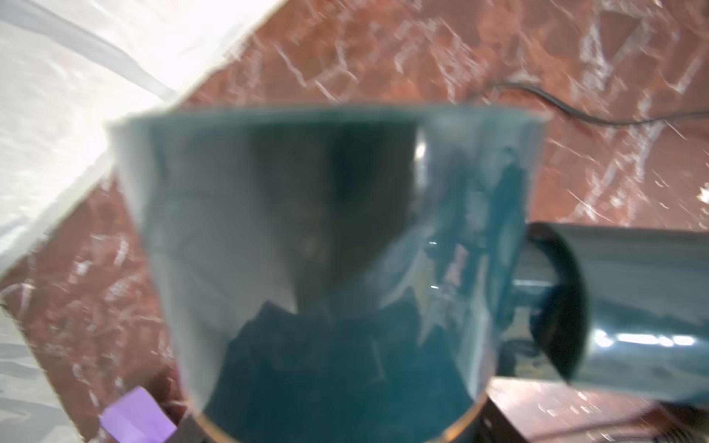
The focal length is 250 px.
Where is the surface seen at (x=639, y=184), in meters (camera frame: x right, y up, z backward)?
(0.261, 0.031, -0.226)

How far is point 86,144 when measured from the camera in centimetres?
29.2

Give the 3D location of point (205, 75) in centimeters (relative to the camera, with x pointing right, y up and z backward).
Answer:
(-16.9, 15.5, -28.3)

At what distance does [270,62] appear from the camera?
27.0cm

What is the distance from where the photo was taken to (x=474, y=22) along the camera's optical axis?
9.51 inches

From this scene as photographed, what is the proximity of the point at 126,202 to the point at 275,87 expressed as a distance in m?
0.22

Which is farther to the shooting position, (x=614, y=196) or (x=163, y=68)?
(x=163, y=68)

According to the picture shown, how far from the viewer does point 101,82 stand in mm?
254

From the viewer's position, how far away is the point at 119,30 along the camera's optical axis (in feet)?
0.76

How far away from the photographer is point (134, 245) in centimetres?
29.7

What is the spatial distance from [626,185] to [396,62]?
0.24 m

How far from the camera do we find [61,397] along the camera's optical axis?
31.5 centimetres

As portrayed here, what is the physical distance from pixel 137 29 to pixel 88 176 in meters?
0.18

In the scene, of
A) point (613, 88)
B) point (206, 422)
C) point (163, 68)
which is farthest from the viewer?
point (163, 68)

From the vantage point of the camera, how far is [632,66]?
0.23 metres

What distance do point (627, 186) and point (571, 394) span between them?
0.622 feet

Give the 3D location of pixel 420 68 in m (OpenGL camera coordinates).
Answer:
(0.068, 0.143, -0.249)

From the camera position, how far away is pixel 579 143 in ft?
0.76

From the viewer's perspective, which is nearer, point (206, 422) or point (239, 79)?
point (206, 422)

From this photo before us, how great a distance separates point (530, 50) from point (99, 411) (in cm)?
61.5

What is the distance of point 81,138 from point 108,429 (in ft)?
1.02

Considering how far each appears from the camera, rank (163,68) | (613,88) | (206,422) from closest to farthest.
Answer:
1. (206,422)
2. (613,88)
3. (163,68)

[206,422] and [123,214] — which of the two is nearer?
[206,422]
